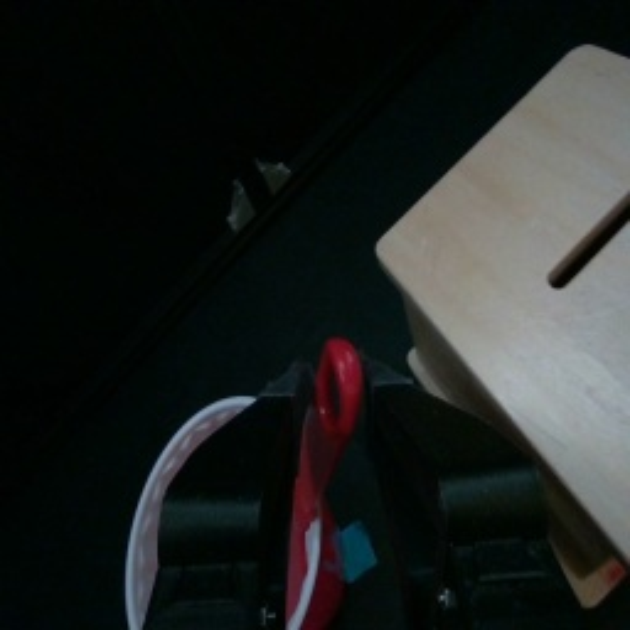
Depth-wise, of pixel (230,367) and pixel (321,131), the nearer is pixel (230,367).
A string stretched from pixel (321,131) to pixel (483,545) would measure 15.9 inches.
Pixel (190,577) appears at a camera distance of 2.7 inches.
As the crow flies, pixel (481,87) to pixel (230,367) is 13.0 inches.
Seen from the camera, pixel (244,360) lies at a depth of 14.3 inches.
From the camera's viewpoint, the farther of pixel (483,545) and pixel (60,488) is pixel (60,488).
